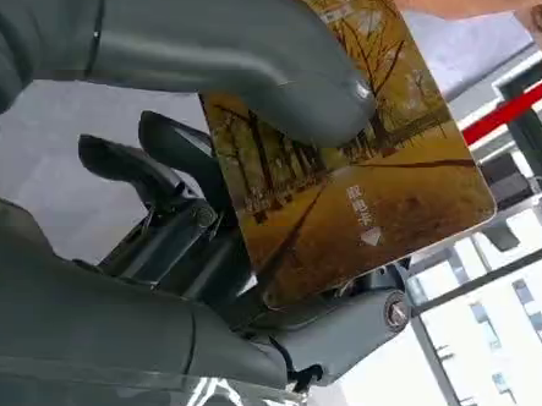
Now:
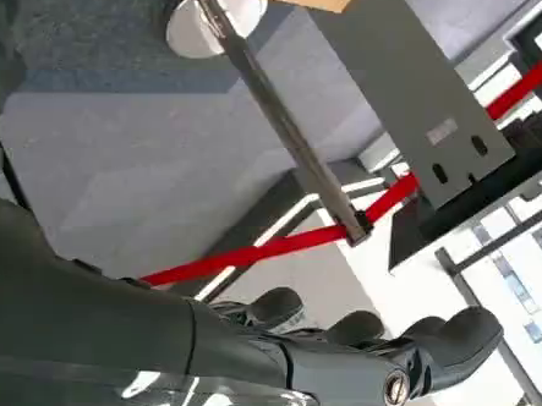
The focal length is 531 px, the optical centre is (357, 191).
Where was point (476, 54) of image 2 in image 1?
[467, 95]
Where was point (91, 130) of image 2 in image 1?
[38, 113]
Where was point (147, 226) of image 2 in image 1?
[98, 221]
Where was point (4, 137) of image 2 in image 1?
out of view
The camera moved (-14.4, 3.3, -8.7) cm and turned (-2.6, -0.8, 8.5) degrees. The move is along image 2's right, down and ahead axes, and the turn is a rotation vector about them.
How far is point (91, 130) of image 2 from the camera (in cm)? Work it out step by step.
Match in image 1: (38, 113)
Lens distortion: small
With the camera's turn undone = (38, 113) rotated by (2.6, 0.8, -8.5) degrees = (36, 137)
Disparity in x = 36 - 91 = -55 px
Pixels from centre = 36 - 357 = -321 px
Depth = (focal length · move right - pixels from centre · move ahead) / disparity = (531 · (-14.4) - (-321) · (-8.7)) / (-55) = (-7646.4 - 2792.7) / (-55) = -10439.1 / (-55) = 189.8 cm
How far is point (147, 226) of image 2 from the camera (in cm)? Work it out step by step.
Match in image 1: (98, 221)
Lens distortion: small
With the camera's turn undone = (98, 221) rotated by (2.6, 0.8, -8.5) degrees = (113, 234)
Disparity in x = 113 - 147 = -34 px
Pixels from centre = 113 - 357 = -244 px
Depth = (focal length · move right - pixels from centre · move ahead) / disparity = (531 · (-14.4) - (-244) · (-8.7)) / (-34) = (-7646.4 - 2122.8) / (-34) = -9769.2 / (-34) = 287.3 cm
